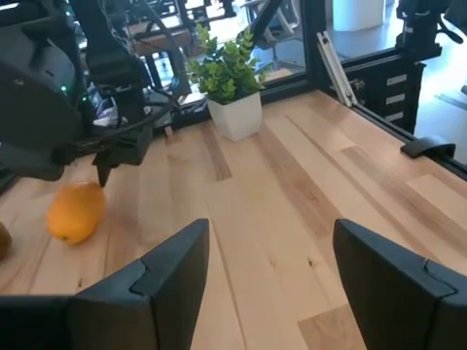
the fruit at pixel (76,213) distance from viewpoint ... 13.9 in.
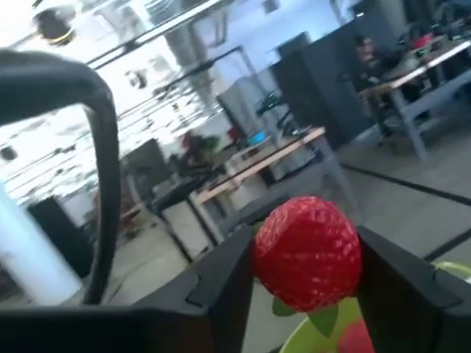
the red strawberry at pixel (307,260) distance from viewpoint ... 3.4 in.
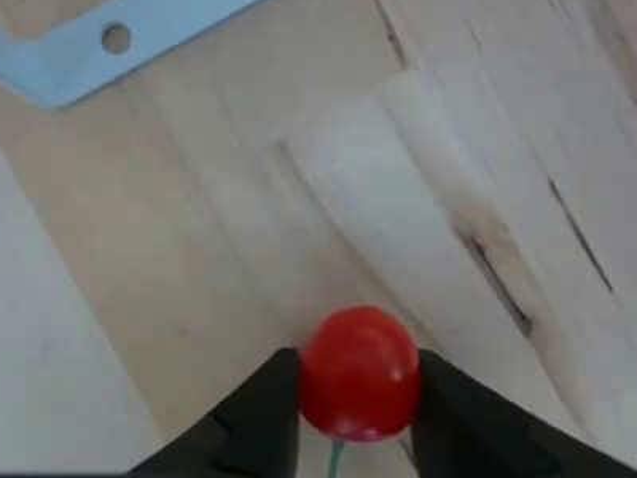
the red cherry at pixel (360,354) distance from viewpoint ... 3.6 in.
